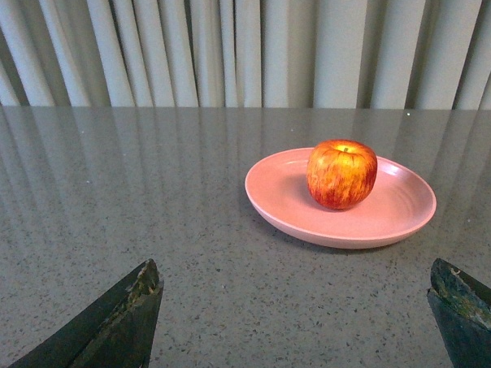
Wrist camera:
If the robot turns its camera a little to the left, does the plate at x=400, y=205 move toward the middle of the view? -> No.
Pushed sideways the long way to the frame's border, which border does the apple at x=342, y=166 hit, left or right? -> Left.
